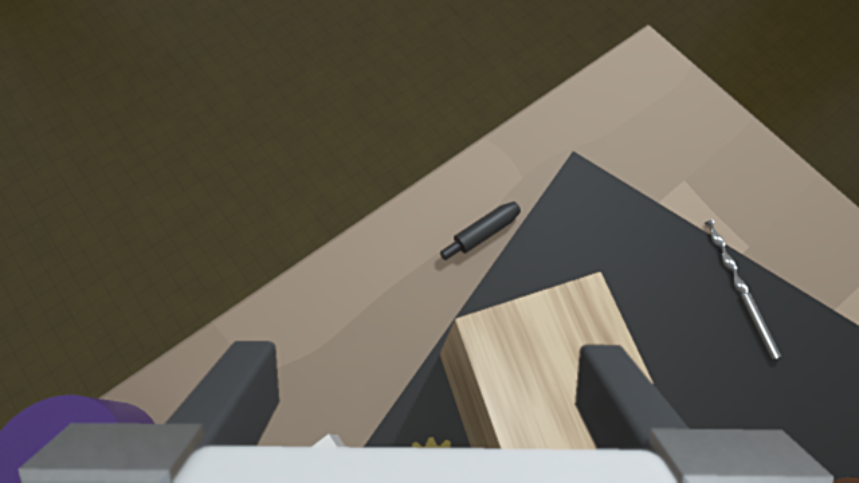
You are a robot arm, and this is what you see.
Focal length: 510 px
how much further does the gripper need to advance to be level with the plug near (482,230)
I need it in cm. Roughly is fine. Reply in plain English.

Along where the gripper points, the separation between its tips and the plug near (482,230) is 15 cm.

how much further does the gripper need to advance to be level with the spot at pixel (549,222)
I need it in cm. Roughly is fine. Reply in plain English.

Along where the gripper points, the separation between its tips and the spot at pixel (549,222) is 16 cm.

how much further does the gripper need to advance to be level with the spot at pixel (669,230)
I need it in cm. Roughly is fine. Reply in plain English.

Along where the gripper points, the separation between its tips and the spot at pixel (669,230) is 16 cm.

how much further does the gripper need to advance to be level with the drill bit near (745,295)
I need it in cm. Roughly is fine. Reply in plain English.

Along where the gripper points, the separation between its tips and the drill bit near (745,295) is 14 cm.

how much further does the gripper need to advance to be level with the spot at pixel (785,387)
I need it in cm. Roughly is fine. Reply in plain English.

Along where the gripper points, the separation between its tips and the spot at pixel (785,387) is 12 cm.

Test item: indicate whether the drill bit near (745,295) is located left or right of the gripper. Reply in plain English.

Horizontally, the drill bit near (745,295) is offset from the gripper to the right.

